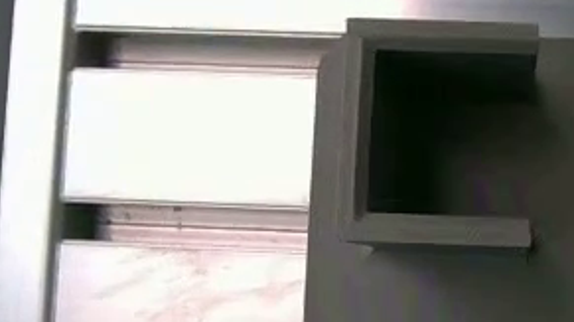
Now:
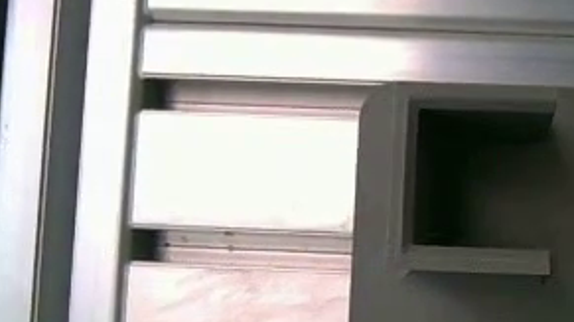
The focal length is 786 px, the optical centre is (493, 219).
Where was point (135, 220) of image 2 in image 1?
[67, 193]
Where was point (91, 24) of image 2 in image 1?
out of view
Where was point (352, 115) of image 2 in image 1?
[311, 72]
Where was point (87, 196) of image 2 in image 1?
[13, 165]
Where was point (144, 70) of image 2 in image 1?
[80, 22]
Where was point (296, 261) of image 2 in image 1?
[249, 239]
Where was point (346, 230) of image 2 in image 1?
[305, 203]
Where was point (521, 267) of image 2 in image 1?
[498, 239]
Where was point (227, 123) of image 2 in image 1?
[171, 82]
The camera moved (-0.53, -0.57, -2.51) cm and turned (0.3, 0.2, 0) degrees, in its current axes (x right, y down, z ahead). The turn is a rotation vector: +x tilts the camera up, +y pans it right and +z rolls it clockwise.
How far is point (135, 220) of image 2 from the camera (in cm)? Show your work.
Same point in image 1: (67, 193)
Lens distortion: small
Corrected for the turn = (67, 193) rotated by (-0.3, -0.2, 0) degrees = (64, 197)
Parallax in x = 64 − 135 = -71 px
Pixels from centre = 64 − 493 = -429 px
Depth = (focal length × move right − pixels from centre × move ahead) ÷ parallax = (786 × (-0.53) − (-429) × (-2.51)) ÷ (-71) = (-416.58 − 1076.79) ÷ (-71) = -1493.37 ÷ (-71) = 21.0 cm
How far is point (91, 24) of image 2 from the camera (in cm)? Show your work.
Same point in image 1: out of view, so can't triangulate
Depth ≈ 20.7 cm
